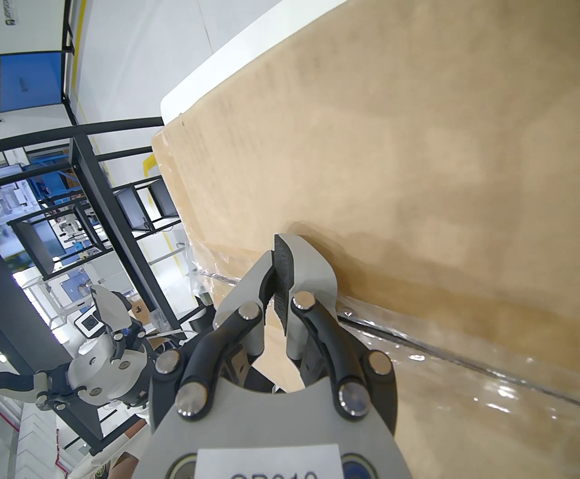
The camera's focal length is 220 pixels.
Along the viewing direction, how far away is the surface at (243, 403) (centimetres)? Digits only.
6.2
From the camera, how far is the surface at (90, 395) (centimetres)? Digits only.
23.0
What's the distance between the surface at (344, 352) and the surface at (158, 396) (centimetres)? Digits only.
5.8
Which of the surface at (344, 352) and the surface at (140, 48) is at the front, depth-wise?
surface at (344, 352)
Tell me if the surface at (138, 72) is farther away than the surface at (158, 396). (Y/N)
Y
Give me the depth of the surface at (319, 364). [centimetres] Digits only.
8.2
